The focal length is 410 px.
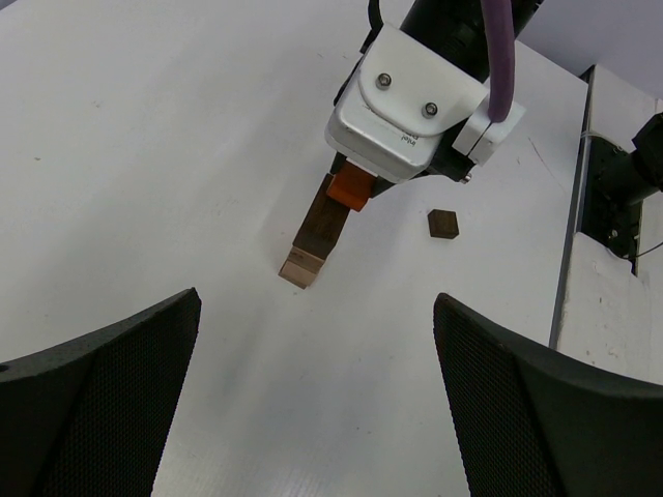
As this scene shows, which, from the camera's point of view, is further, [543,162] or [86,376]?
[543,162]

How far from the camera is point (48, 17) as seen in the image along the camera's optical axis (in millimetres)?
437

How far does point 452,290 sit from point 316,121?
253 millimetres

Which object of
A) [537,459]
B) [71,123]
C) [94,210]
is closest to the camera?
[537,459]

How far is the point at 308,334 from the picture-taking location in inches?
15.02

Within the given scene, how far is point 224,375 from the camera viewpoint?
1.137 ft

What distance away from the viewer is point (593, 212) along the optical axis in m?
0.551

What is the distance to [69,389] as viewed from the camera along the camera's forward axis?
7.7 centimetres

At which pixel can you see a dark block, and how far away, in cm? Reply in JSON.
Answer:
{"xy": [321, 223], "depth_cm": 31.1}

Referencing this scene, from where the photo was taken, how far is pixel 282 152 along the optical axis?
0.456m

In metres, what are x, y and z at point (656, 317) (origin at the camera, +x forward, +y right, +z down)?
(0.534, 0.434, 0.088)

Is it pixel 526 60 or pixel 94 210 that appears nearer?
pixel 94 210

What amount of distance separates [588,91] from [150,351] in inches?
32.35

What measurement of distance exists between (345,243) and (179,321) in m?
0.310

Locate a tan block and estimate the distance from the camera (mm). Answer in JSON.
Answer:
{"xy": [301, 270], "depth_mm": 365}

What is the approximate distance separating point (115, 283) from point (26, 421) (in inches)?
12.43

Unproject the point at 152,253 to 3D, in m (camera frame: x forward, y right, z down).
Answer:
(0.370, -0.162, 0.002)

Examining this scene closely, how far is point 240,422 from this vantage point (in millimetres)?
335

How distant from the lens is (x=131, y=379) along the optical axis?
10.0 centimetres
